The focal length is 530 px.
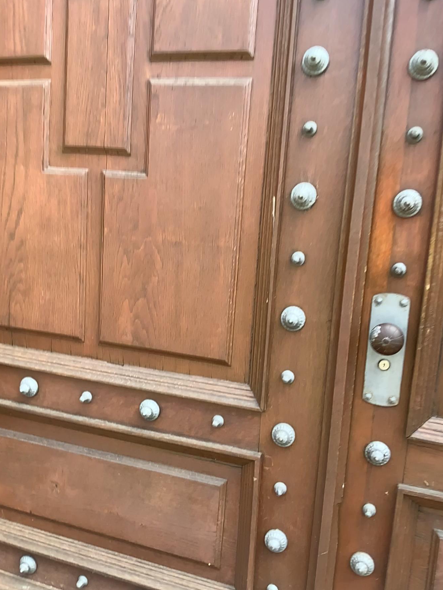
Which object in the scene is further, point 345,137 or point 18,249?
point 18,249

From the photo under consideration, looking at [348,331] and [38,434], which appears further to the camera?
[38,434]

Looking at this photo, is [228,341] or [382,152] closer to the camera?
[382,152]

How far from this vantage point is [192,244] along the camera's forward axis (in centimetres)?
142

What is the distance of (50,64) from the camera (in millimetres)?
1503

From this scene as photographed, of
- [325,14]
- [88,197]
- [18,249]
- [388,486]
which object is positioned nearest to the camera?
[325,14]

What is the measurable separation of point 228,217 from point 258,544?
2.92 ft

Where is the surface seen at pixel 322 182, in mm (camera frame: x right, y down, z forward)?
(245, -273, 1292)

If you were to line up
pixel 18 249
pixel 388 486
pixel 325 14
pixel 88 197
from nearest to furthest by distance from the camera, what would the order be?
pixel 325 14, pixel 388 486, pixel 88 197, pixel 18 249

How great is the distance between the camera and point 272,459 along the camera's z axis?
4.63ft

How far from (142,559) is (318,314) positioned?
911 mm

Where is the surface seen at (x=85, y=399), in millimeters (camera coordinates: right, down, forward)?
(-401, 309, 1568)

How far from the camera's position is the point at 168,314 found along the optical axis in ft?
4.81

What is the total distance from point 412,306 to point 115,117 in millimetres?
915

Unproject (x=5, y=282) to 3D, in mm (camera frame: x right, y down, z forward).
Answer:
(-664, -40, 1629)

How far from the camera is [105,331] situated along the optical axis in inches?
60.4

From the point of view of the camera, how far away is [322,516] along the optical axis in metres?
1.38

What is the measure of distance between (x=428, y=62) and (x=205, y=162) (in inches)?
22.2

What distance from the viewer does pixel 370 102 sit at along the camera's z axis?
1.25 metres

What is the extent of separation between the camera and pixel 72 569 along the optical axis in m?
1.66

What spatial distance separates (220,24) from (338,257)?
25.6 inches

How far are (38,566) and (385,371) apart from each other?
1258mm

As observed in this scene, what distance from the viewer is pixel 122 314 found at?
1509 millimetres
